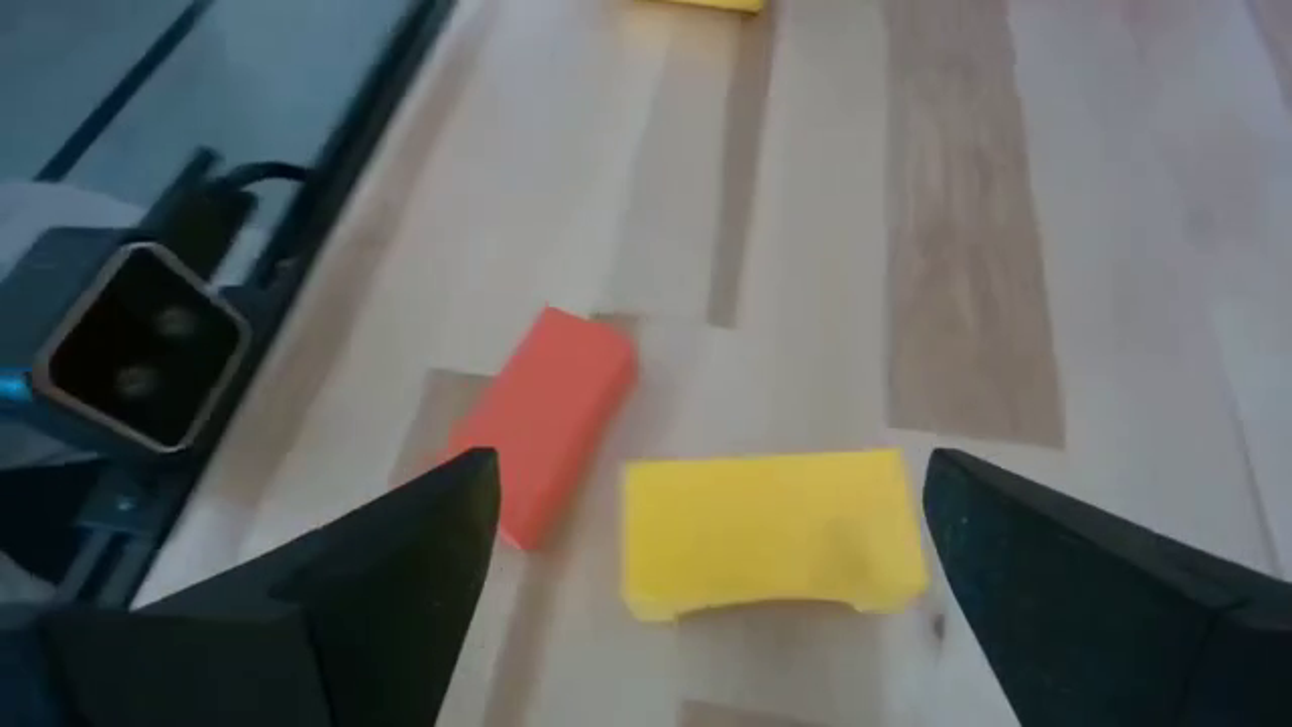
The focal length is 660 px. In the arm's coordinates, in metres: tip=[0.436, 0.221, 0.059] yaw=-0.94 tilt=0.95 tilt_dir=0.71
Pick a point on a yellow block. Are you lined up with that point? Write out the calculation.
Yellow block: at (760, 528)
Going straight down, the gripper lands at: (720, 539)
Gap right in the image ~ 0.009 m
Gap up in the image ~ 0.002 m
Image right, in the arm's axes = (cos(yaw), sin(yaw)) = (cos(-0.94), sin(-0.94)) = (0.590, -0.808)
Image up, in the arm's axes = (-sin(yaw), cos(yaw)) = (0.808, 0.590)
Move = gap right * image right + gap up * image up = 0.009 * (0.590, -0.808) + 0.002 * (0.808, 0.590) = (0.007, -0.006) m
Goal = tip + move = (0.436, 0.221) + (0.007, -0.006) = (0.443, 0.215) m
Distance to move = sqrt(0.007**2 + (-0.006)**2) = 0.009 m
Lined up (within 0.02 m)? 0.009 < 0.02, so yes
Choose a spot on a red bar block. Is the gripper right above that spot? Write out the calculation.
Red bar block: at (550, 402)
Going straight down, the gripper lands at: (720, 539)
Gap right in the image ~ -0.041 m
Gap up in the image ~ 0.040 m
Image right, in the arm's axes = (cos(yaw), sin(yaw)) = (cos(-0.94), sin(-0.94)) = (0.590, -0.808)
Image up, in the arm's axes = (-sin(yaw), cos(yaw)) = (0.808, 0.590)
Move = gap right * image right + gap up * image up = -0.041 * (0.590, -0.808) + 0.040 * (0.808, 0.590) = (0.008, 0.057) m
Goal = tip + move = (0.436, 0.221) + (0.008, 0.057) = (0.444, 0.278) m
Distance to move = sqrt(0.008**2 + 0.057**2) = 0.058 m
Lined up (within 0.02 m)? 0.058 >= 0.02, so no
